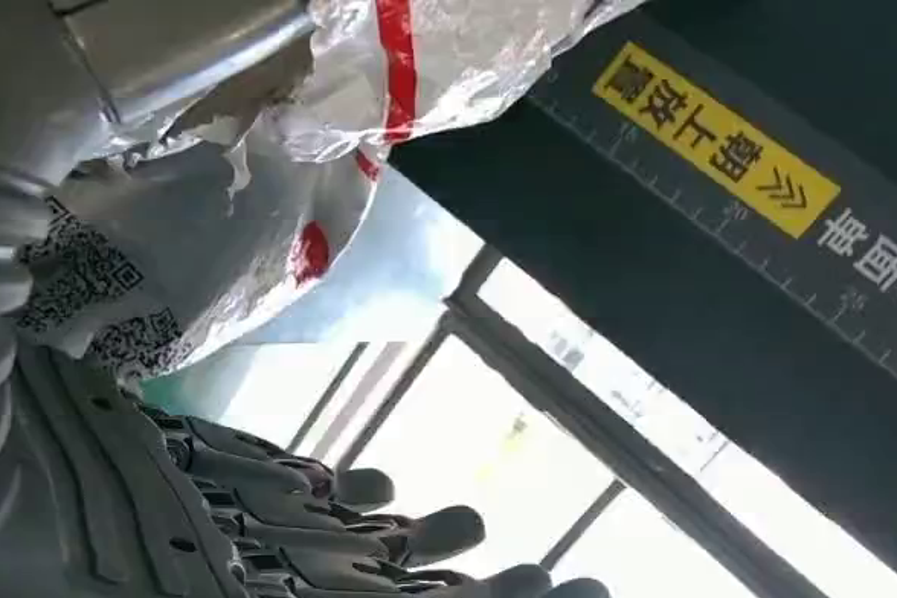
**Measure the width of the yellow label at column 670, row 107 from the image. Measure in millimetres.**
19mm

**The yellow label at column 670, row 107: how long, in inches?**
3.1in

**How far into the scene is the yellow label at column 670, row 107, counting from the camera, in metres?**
0.204m

